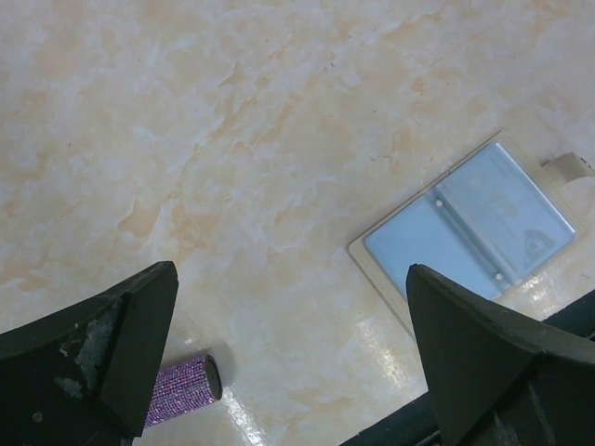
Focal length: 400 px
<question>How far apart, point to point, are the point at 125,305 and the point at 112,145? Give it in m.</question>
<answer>0.290 metres</answer>
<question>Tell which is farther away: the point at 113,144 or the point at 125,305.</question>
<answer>the point at 113,144</answer>
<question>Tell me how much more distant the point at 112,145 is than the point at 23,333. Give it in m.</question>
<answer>0.269 metres</answer>
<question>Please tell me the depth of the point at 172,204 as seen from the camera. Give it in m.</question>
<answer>0.342 metres</answer>
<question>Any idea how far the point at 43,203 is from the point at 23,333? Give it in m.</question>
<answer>0.321 metres</answer>
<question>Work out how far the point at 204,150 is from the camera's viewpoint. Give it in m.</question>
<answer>0.343 metres</answer>
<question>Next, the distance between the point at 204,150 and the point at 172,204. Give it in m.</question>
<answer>0.055 metres</answer>
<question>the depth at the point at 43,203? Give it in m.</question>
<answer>0.352 metres</answer>
